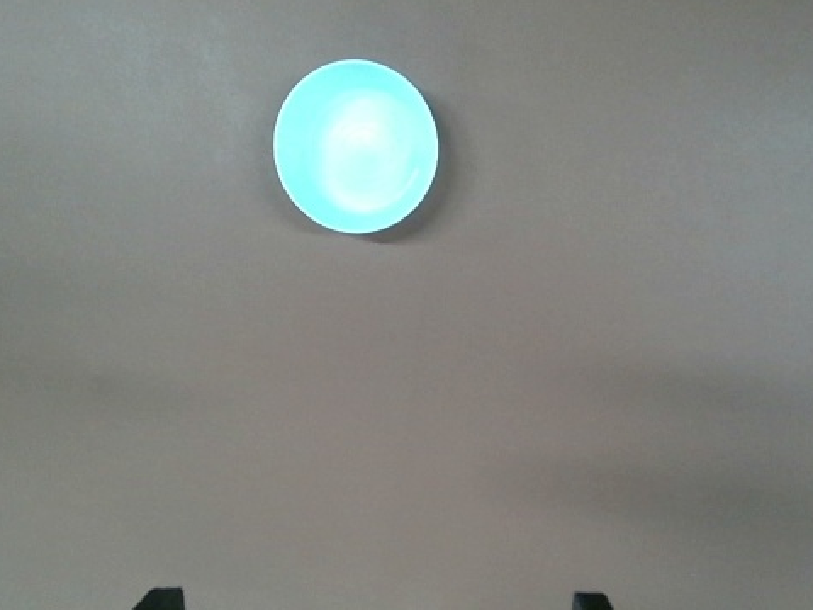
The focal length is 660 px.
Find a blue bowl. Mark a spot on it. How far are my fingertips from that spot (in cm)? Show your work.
Where the fingertips would meet: pixel (385, 607), depth ≈ 16.4 cm
Blue bowl: pixel (353, 131), depth ≈ 50.4 cm
Forward = object depth - fingertip depth = 50.4 - 16.4 = 34.0 cm
Right of the fingertips ≈ -4.7 cm
Down from the fingertips ≈ -24.1 cm
Straight-line distance = √(forward² + right² + down²) = √(34.0² + (-4.7)² + (-24.1)²) = 41.9 cm
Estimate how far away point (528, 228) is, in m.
0.519
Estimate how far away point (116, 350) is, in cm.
56.7
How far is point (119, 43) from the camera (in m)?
0.505
